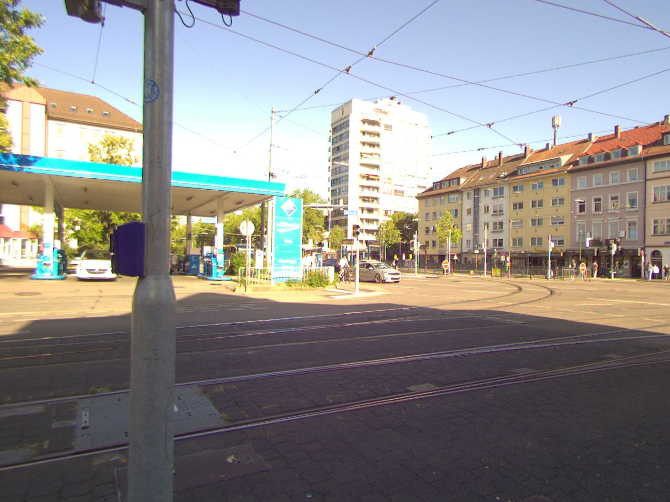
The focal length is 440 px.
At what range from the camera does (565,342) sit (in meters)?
7.20

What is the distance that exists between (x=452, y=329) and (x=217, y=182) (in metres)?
17.2

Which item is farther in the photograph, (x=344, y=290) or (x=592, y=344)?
(x=344, y=290)

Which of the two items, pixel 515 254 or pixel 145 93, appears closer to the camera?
pixel 145 93

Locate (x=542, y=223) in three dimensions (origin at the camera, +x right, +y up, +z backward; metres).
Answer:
(31.25, 4.03, -66.05)

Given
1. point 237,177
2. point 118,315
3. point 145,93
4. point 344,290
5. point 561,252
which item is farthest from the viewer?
point 561,252

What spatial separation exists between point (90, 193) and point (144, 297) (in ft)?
51.1

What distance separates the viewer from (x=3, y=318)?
9.97 metres

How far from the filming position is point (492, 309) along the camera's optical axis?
11.7m

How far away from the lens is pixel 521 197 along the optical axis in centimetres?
6945

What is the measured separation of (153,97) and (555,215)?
71036mm

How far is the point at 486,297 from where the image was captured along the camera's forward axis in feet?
50.0

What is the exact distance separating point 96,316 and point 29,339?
3.34 m

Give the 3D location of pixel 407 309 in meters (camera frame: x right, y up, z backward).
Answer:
(1.92, -1.47, -11.64)

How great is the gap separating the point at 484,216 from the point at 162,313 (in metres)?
72.4

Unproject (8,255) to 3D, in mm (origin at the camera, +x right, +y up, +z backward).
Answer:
(-29719, -435, -41505)

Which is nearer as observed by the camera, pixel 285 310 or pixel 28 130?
pixel 285 310

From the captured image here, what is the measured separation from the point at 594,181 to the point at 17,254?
2735 inches

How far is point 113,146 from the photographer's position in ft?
173

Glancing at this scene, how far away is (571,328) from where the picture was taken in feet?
28.8

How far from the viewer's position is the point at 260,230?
34.1 m

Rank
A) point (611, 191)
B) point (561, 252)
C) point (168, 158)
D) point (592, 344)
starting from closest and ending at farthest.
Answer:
point (168, 158) < point (592, 344) < point (611, 191) < point (561, 252)

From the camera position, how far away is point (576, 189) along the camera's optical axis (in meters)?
61.4
